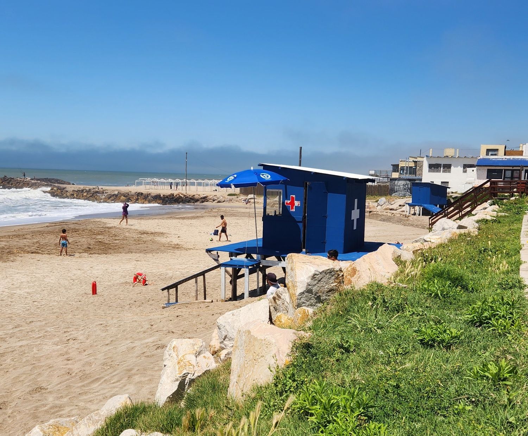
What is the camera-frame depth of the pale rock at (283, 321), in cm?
753.1
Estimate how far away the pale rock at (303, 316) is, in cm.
715.2
